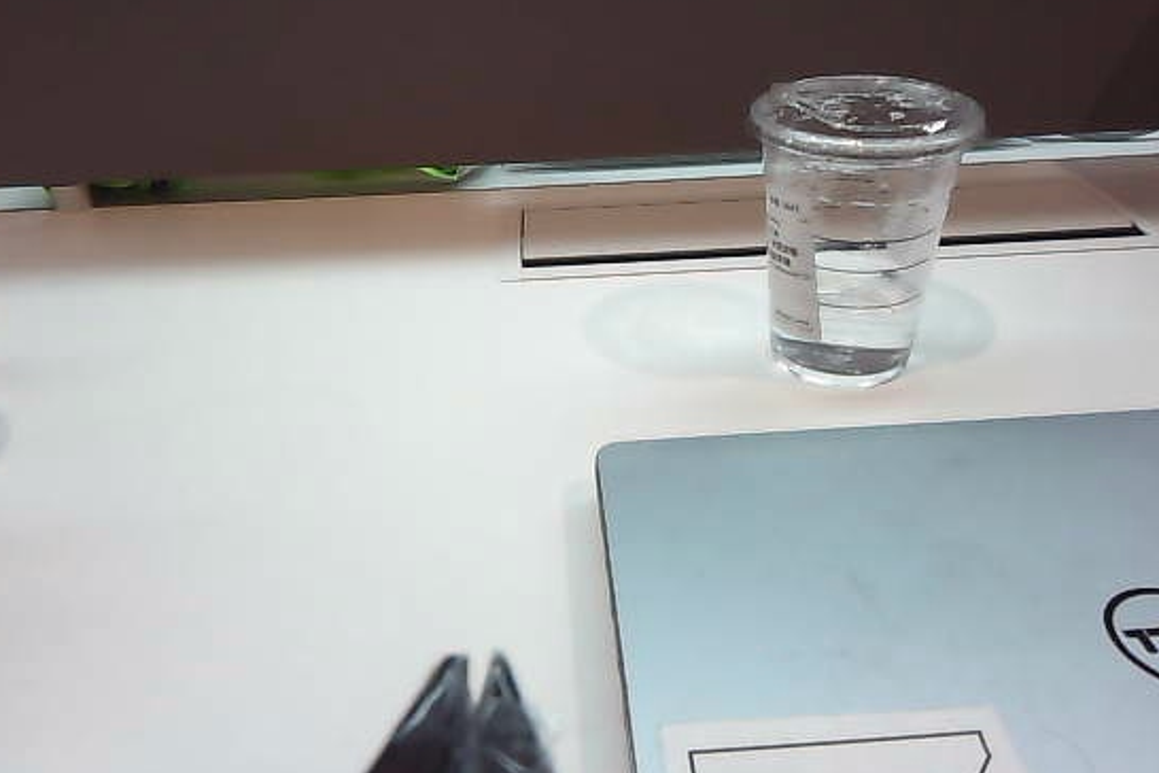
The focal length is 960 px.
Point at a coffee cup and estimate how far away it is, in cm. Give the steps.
Location: (865, 234)
Opposite edges: (867, 77), (867, 383)
Size in the image = 383 - 77 = 306 px
Physical size ≈ 13.6 cm
Depth = focal length × physical size / size in the image = 960 × 13.6 / 306 = 42.7 cm
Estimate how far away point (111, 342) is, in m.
0.504
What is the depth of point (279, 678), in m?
0.302
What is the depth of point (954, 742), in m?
0.250
